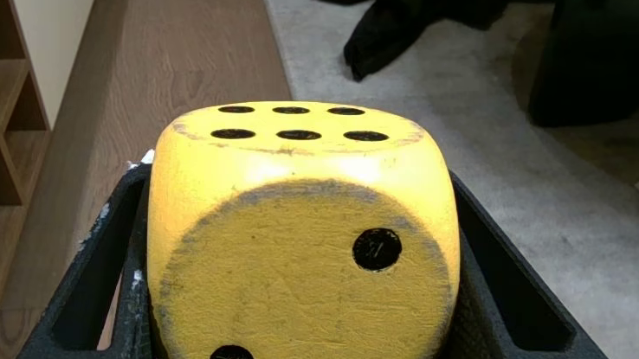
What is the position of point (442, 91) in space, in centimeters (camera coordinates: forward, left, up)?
(129.0, -25.9, 18.9)

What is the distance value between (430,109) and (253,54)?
0.425 metres

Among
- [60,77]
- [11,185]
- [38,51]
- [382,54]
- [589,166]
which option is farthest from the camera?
[382,54]

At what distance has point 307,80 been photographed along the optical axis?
1275mm

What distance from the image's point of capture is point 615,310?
2.975 ft

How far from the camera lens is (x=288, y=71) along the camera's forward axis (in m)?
1.294

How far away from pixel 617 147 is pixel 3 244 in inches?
44.02

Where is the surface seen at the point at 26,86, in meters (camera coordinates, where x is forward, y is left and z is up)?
(0.812, 0.445, 0.143)

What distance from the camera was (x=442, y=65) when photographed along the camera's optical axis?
1366 mm

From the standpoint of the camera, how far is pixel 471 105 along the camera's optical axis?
1.255m

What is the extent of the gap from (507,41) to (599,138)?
0.373 metres

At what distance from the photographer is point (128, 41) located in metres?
1.330

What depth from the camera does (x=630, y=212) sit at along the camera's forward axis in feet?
3.494

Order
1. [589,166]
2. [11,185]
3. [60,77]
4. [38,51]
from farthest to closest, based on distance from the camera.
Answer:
[589,166] > [60,77] > [38,51] > [11,185]

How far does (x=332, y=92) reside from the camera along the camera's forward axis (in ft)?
4.108

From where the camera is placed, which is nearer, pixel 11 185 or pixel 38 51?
pixel 11 185

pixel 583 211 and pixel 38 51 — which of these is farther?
pixel 583 211

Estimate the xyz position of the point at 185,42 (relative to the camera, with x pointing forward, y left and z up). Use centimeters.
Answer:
(135.1, 32.6, 32.9)

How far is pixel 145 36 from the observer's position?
4.447 feet

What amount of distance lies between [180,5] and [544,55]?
88.4cm

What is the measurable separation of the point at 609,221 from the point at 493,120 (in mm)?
298

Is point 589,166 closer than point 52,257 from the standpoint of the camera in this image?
No

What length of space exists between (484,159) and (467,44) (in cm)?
42.0
